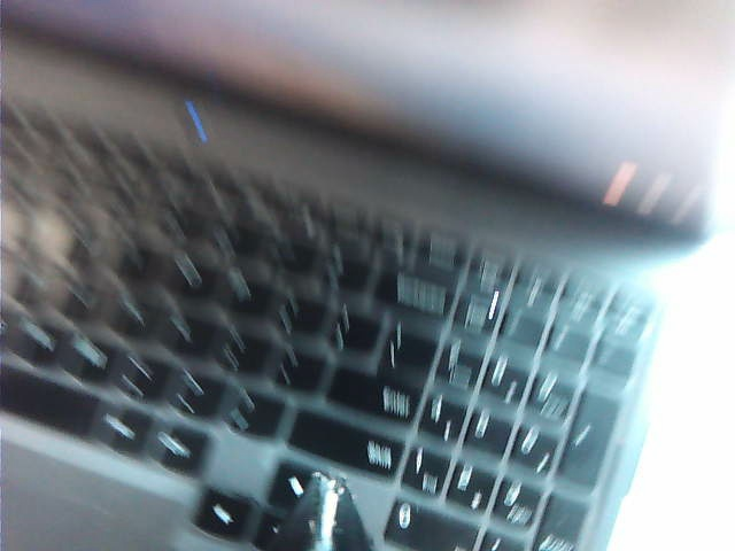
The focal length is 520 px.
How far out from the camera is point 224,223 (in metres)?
0.185

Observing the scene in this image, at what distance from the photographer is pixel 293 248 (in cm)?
18.4

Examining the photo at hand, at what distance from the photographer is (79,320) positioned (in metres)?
0.185

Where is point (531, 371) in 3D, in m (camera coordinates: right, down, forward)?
(0.053, 0.033, 0.176)

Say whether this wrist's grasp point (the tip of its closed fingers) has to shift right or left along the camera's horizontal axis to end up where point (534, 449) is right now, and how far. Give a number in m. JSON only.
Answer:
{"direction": "right", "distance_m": 0.062}

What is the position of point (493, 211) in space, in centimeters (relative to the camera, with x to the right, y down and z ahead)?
(4.1, -2.2, 18.1)

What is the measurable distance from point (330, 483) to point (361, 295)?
0.064 metres

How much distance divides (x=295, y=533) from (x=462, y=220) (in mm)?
124

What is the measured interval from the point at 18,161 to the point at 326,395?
0.141 metres

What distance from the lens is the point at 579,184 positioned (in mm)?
180

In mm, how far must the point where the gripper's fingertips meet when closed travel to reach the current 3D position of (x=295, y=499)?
92

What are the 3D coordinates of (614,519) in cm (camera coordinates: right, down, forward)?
(7.8, 8.0, 17.1)

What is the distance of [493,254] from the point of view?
0.590 ft

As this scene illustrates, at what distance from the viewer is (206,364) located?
18.2 cm

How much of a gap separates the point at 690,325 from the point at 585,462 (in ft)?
0.189

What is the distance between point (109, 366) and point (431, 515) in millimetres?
122

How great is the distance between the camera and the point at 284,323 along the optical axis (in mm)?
182

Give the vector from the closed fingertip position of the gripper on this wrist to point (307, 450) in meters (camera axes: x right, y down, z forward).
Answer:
(-0.014, 0.023, 0.083)

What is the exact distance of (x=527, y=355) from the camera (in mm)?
176

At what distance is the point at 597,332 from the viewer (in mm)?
175

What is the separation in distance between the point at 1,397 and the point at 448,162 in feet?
0.584

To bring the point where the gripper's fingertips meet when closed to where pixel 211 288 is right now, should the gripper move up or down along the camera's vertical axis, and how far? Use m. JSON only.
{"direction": "up", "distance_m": 0.032}
